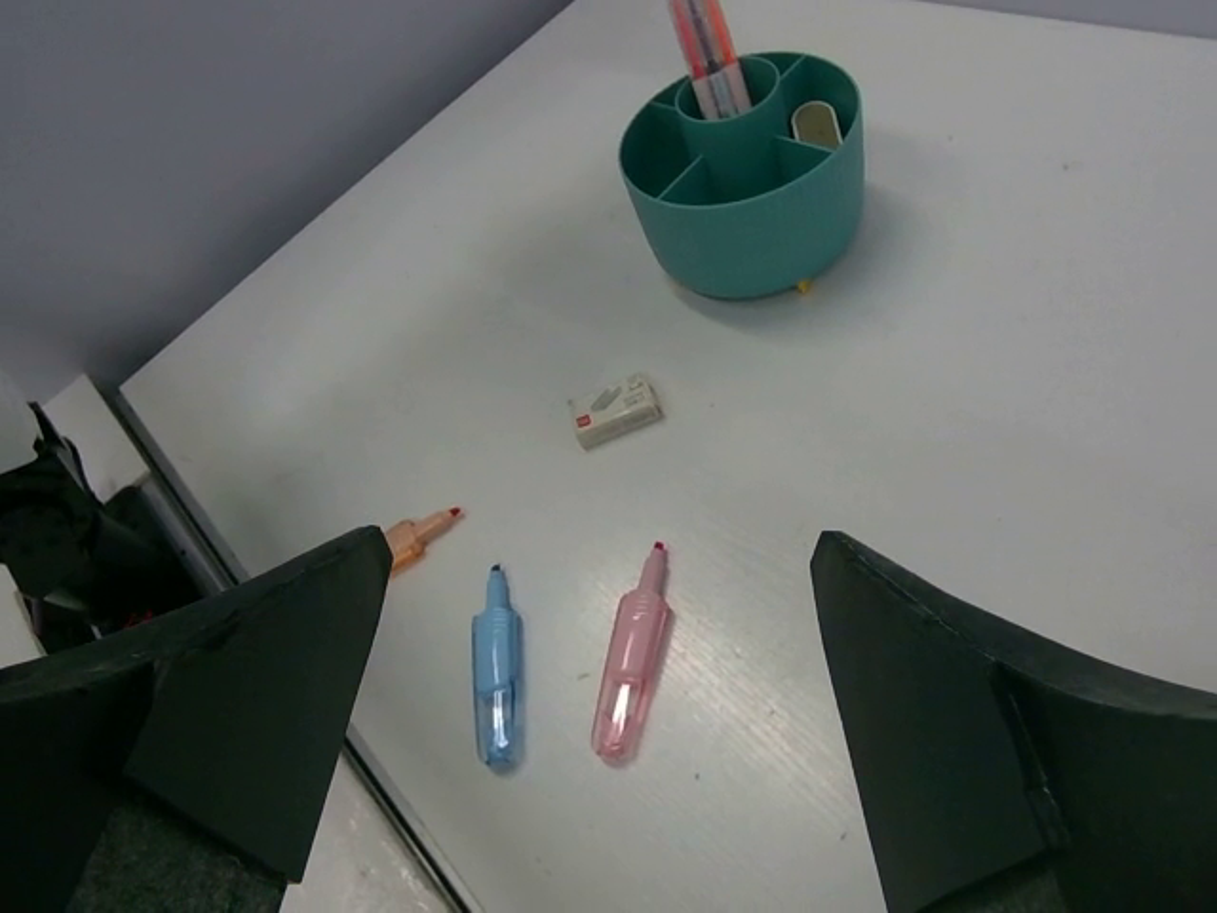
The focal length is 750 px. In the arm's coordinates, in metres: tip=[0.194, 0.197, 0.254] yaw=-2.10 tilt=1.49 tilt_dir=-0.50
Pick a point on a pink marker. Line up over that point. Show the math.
Pink marker: at (643, 617)
Where the gripper would land: (784, 786)
Offset right in the picture ≈ -0.062 m
Offset up in the picture ≈ 0.084 m
Picture right, in the arm's axes = (cos(yaw), sin(yaw)) = (cos(-2.10), sin(-2.10)) = (-0.505, -0.863)
Picture up, in the arm's axes = (-sin(yaw), cos(yaw)) = (0.863, -0.505)
Move = offset right × picture right + offset up × picture up = -0.062 × (-0.505, -0.863) + 0.084 × (0.863, -0.505) = (0.104, 0.011) m
New position = tip + move = (0.194, 0.197) + (0.104, 0.011) = (0.298, 0.208) m
Length of the move = √(0.104² + 0.011²) = 0.105 m
Lined up already (within 0.02 m)? 0.105 ≥ 0.02, so no
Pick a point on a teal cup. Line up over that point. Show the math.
Teal cup: at (750, 210)
Where the gripper would land: (784, 786)
Offset right in the picture ≈ 0.029 m (as if seen from straight overhead; perspective puts the point's pixel left of the landing spot)
Offset up in the picture ≈ 0.280 m
Picture right, in the arm's axes = (cos(yaw), sin(yaw)) = (cos(-2.10), sin(-2.10)) = (-0.505, -0.863)
Picture up, in the arm's axes = (-sin(yaw), cos(yaw)) = (0.863, -0.505)
Move = offset right × picture right + offset up × picture up = 0.029 × (-0.505, -0.863) + 0.280 × (0.863, -0.505) = (0.227, -0.166) m
New position = tip + move = (0.194, 0.197) + (0.227, -0.166) = (0.421, 0.031) m
Length of the move = √(0.227² + (-0.166)²) = 0.281 m
Lined up already (within 0.02 m)? 0.281 ≥ 0.02, so no
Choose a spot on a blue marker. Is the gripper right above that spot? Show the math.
Blue marker: at (497, 628)
Where the gripper would land: (784, 786)
Offset right in the picture ≈ -0.146 m
Offset up in the picture ≈ 0.087 m
Picture right, in the arm's axes = (cos(yaw), sin(yaw)) = (cos(-2.10), sin(-2.10)) = (-0.505, -0.863)
Picture up, in the arm's axes = (-sin(yaw), cos(yaw)) = (0.863, -0.505)
Move = offset right × picture right + offset up × picture up = -0.146 × (-0.505, -0.863) + 0.087 × (0.863, -0.505) = (0.149, 0.082) m
New position = tip + move = (0.194, 0.197) + (0.149, 0.082) = (0.343, 0.279) m
Length of the move = √(0.149² + 0.082²) = 0.170 m
Lined up (within 0.02 m)? 0.170 ≥ 0.02, so no
